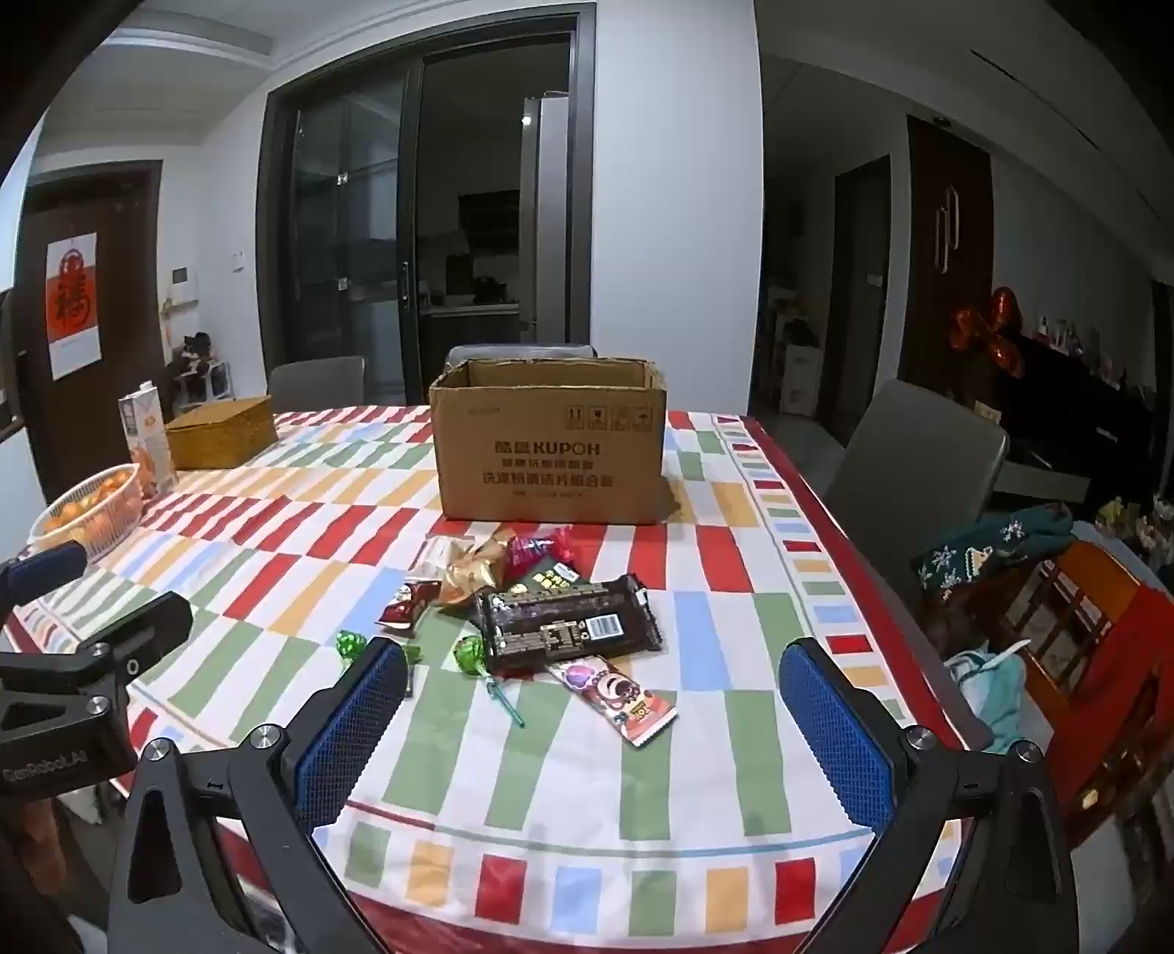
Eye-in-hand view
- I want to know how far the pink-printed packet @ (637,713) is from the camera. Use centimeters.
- 26.1 centimeters
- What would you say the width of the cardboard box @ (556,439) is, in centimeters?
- 22.7 centimeters
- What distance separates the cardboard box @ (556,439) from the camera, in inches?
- 16.9 inches
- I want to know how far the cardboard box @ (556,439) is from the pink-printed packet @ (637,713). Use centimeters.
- 26.5 centimeters
